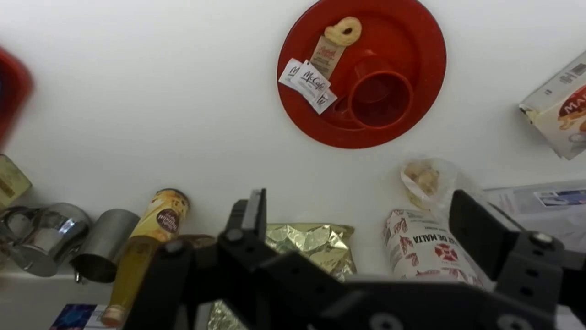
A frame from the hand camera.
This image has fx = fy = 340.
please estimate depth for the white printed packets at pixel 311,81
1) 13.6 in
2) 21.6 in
2) 21.6 in
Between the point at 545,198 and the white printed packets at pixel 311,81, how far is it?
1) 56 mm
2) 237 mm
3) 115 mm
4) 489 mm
4) 489 mm
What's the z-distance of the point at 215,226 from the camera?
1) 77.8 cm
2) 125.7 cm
1) 77.8 cm
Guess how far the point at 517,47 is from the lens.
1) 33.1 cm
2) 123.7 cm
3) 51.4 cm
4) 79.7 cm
3) 51.4 cm
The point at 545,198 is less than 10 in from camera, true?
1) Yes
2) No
2) No
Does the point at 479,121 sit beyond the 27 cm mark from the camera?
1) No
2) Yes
2) Yes
